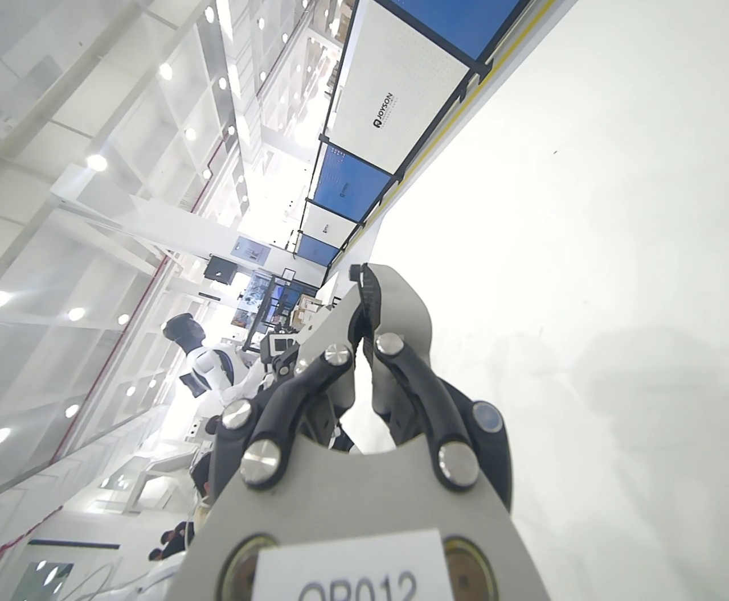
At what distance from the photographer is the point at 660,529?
0.110 m

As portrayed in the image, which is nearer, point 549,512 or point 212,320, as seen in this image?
point 549,512

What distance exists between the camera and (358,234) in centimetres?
425.1

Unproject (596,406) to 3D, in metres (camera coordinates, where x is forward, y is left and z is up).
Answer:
(0.149, -0.130, -0.070)

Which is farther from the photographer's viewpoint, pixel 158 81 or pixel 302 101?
pixel 302 101

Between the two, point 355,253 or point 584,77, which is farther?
point 355,253

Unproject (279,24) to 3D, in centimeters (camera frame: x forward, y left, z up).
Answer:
(570.1, 203.6, 587.5)

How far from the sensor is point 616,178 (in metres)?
0.186

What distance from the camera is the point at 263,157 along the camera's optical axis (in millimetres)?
6385

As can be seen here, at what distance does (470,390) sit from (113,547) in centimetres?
650.9

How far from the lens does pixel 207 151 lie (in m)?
6.003

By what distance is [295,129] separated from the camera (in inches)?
246.19

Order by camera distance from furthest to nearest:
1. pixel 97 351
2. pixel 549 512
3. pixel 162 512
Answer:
pixel 97 351 > pixel 162 512 > pixel 549 512

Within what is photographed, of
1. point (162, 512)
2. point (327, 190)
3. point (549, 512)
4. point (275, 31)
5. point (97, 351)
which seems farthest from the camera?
point (275, 31)

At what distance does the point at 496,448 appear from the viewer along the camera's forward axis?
6.4 centimetres

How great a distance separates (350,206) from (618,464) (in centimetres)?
393.5

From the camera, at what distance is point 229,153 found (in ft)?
20.841

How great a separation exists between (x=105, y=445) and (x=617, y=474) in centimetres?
759.2

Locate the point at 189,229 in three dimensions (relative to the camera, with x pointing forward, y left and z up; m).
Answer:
(4.839, 3.454, 1.083)

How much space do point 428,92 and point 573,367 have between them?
2.649m

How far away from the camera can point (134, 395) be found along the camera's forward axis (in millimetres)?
5651

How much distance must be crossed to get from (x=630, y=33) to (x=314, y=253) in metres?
5.216

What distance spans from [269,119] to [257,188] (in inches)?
63.99
